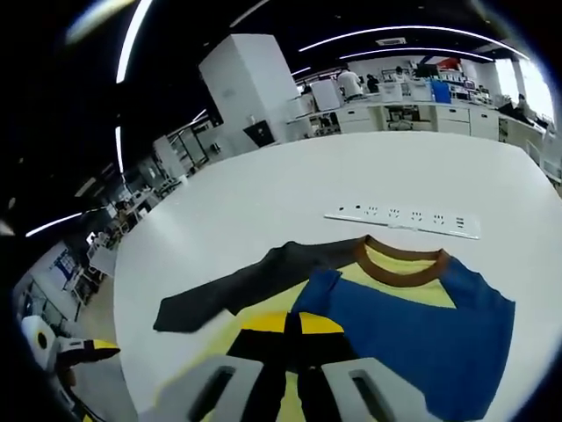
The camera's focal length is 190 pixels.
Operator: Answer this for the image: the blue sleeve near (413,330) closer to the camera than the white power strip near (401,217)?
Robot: Yes.
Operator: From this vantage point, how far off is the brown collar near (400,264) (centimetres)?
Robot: 21.1 centimetres.
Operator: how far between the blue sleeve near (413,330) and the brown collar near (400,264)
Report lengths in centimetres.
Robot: About 10.0 centimetres apart.
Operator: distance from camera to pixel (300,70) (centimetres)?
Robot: I'd say 448.9 centimetres.
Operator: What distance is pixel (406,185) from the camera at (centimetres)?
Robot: Close to 33.9 centimetres.
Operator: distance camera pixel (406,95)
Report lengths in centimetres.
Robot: It's roughly 140.8 centimetres from the lens.
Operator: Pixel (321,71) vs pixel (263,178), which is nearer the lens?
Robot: Pixel (263,178), by the look of it.
